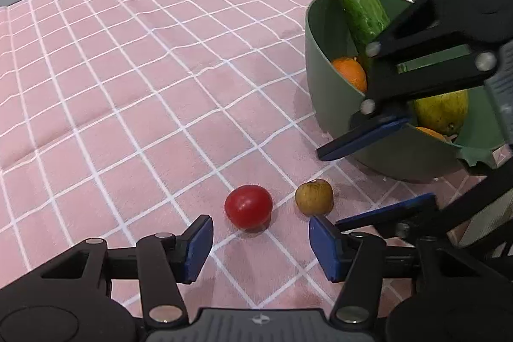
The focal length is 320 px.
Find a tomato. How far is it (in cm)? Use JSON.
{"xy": [248, 207], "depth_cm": 19.0}
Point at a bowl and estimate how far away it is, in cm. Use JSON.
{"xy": [334, 100], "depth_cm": 20.1}
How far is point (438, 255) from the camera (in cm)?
8.6
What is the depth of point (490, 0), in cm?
8.8
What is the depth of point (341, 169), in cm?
24.0
